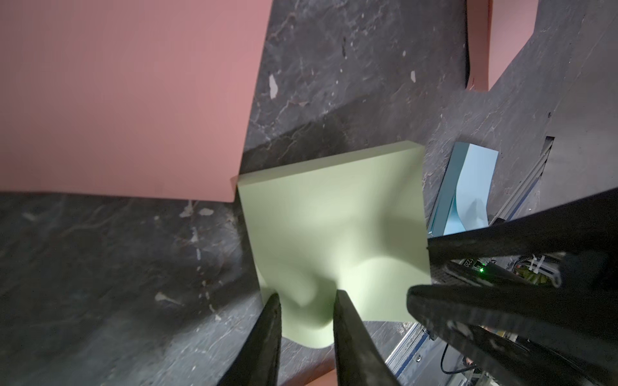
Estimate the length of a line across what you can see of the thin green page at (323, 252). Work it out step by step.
True size ≈ 7.1 cm
Endpoints: (256, 266), (426, 231)
Size in the image = sqrt((426 - 256)^2 + (266 - 231)^2) = 174 px
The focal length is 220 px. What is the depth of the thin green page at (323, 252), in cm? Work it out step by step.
Distance = focal length * true size / size in the image = 220 * 7.1 / 174 = 9.0 cm
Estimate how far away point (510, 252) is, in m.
0.096
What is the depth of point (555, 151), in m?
0.421
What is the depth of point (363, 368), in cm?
6.0
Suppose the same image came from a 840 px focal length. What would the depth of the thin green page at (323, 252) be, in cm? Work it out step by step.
Distance = focal length * true size / size in the image = 840 * 7.1 / 174 = 34.3 cm
